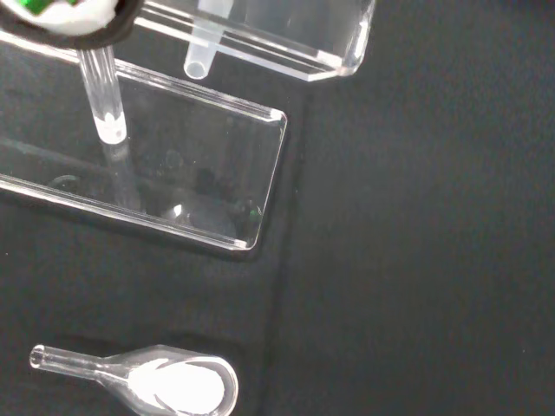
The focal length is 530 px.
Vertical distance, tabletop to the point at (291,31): 183 millimeters
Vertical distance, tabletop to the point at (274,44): 182 millimeters
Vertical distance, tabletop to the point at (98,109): 50 millimeters
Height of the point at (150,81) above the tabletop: 0 millimeters
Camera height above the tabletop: 306 millimeters
